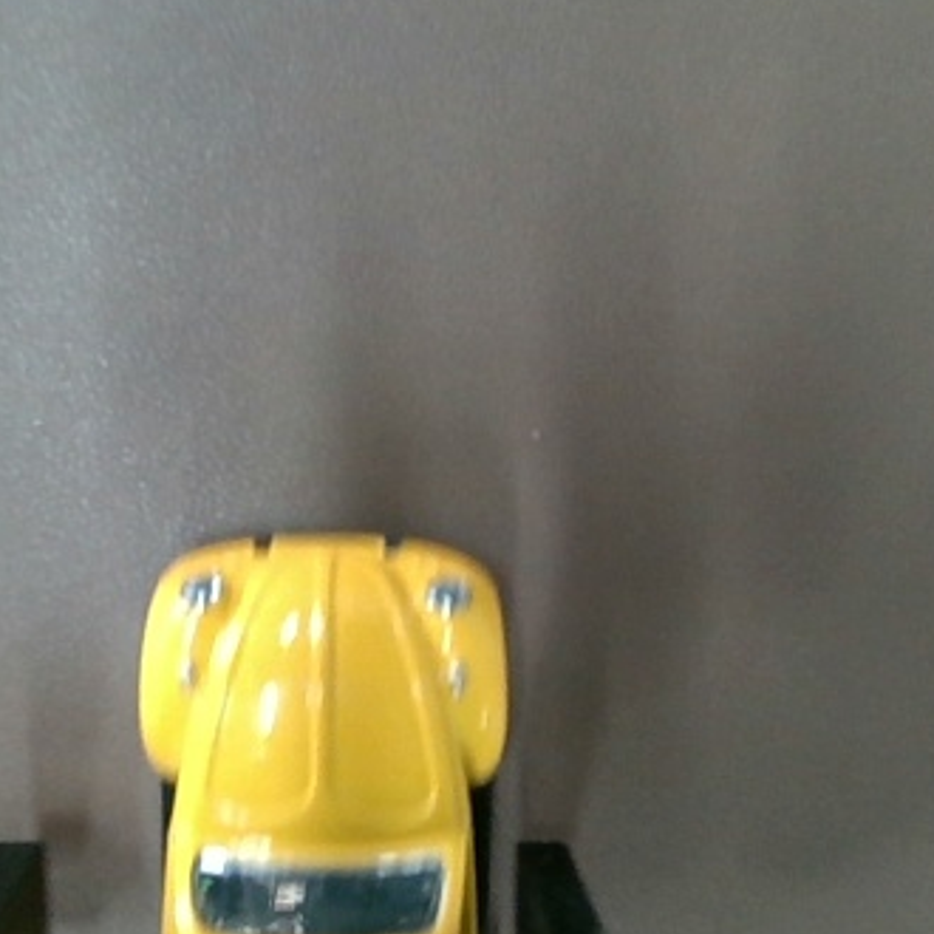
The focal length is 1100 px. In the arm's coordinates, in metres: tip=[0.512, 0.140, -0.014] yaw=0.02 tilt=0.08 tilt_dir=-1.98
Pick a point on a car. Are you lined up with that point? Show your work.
Car: at (326, 856)
Going straight down, the gripper lands at: (279, 885)
Gap right in the picture ≈ 0.009 m
Gap up in the picture ≈ 0.025 m
Picture right, in the arm's axes = (cos(yaw), sin(yaw)) = (cos(0.02), sin(0.02)) = (1.000, 0.020)
Picture up, in the arm's axes = (-sin(yaw), cos(yaw)) = (-0.020, 1.000)
Move = gap right × picture right + gap up × picture up = 0.009 × (1.000, 0.020) + 0.025 × (-0.020, 1.000) = (0.008, 0.025) m
Goal = tip + move = (0.512, 0.140) + (0.008, 0.025) = (0.520, 0.165) m
Length of the move = √(0.008² + 0.025²) = 0.026 m
Lined up (within 0.02 m)? 0.026 ≥ 0.02, so no
